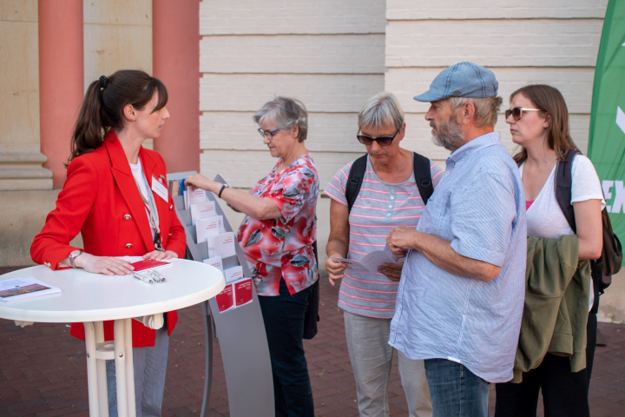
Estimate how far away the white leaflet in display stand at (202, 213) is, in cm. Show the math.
Edge pixels: (191, 214), (215, 209)
True size ≈ 12.6 cm
Apparent size = √((215 − 191)² + (214 − 209)²) = 25 px
Focal length ≈ 610 px
Distance = focal length × true size / apparent size = 610 × 12.6 / 25 = 307.4 cm
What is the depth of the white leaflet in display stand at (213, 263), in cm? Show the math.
Edge pixels: (203, 259), (223, 270)
True size ≈ 10.7 cm
Apparent size = √((223 − 203)² + (270 − 259)²) = 23 px
Distance = focal length × true size / apparent size = 610 × 10.7 / 23 = 283.8 cm
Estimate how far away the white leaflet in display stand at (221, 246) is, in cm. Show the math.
Edge pixels: (207, 244), (235, 244)
True size ≈ 13.7 cm
Apparent size = 235 − 207 = 28 px
Distance = focal length × true size / apparent size = 610 × 13.7 / 28 = 298.5 cm
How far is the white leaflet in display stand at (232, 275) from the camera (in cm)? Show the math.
Edge pixels: (224, 276), (243, 271)
True size ≈ 9.4 cm
Apparent size = √((243 − 224)² + (276 − 271)²) = 20 px
Distance = focal length × true size / apparent size = 610 × 9.4 / 20 = 286.7 cm
